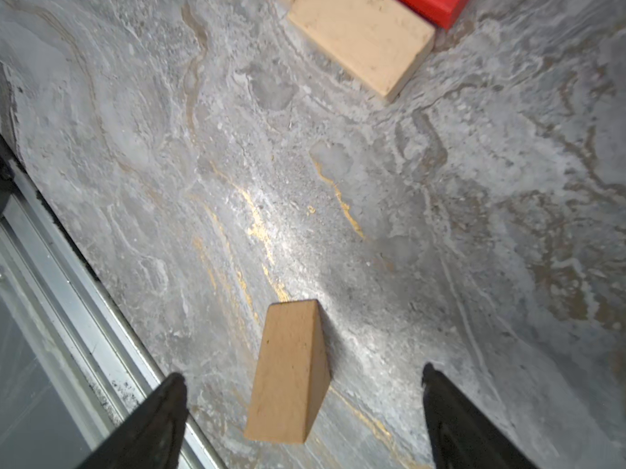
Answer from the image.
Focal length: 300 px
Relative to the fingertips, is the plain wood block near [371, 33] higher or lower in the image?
higher
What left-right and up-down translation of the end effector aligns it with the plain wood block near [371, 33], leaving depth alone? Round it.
right 2 centimetres, then up 10 centimetres
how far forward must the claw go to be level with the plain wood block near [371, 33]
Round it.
8 centimetres
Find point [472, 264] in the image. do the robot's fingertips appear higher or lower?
lower
